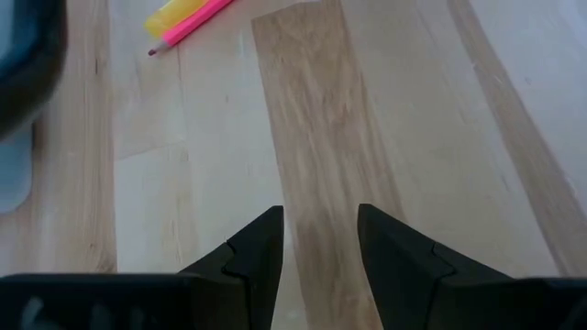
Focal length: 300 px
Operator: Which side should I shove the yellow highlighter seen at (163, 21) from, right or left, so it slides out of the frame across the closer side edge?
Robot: right
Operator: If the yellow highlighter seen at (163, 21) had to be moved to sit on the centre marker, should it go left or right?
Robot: right
